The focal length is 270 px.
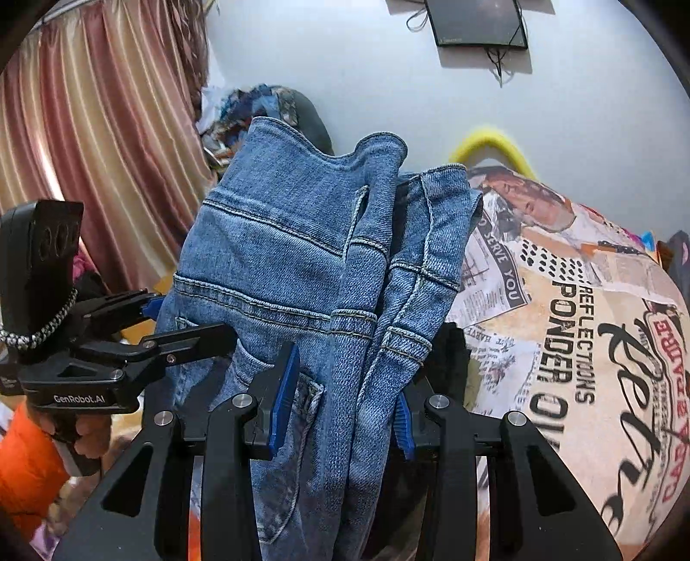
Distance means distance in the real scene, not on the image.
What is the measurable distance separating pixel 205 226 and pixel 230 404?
0.422ft

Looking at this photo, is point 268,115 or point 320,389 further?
point 268,115

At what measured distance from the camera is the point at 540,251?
31.9 centimetres

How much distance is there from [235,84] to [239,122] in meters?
0.496

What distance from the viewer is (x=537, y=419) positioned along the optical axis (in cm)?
15.0

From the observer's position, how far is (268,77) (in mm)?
1241

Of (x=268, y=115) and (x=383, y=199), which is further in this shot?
(x=268, y=115)

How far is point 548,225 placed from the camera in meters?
0.336

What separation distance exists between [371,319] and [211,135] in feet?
5.908

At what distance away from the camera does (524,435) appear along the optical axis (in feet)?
0.179

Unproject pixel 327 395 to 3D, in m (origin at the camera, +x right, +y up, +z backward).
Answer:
(-0.004, -0.045, -0.105)

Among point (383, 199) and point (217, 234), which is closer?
point (383, 199)

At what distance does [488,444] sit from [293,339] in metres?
0.103

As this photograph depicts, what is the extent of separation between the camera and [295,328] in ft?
0.449

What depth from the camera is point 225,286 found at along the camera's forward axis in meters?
0.151

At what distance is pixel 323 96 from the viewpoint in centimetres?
121.1

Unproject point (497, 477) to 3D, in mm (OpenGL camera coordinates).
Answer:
(49, -58, -54)

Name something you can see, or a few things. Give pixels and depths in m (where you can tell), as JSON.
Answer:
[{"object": "yellow tube", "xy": [487, 138], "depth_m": 0.932}, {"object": "orange sleeve", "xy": [26, 466]}, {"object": "pants", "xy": [302, 268], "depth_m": 0.146}, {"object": "newspaper-print sheet", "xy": [561, 302], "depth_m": 0.266}]
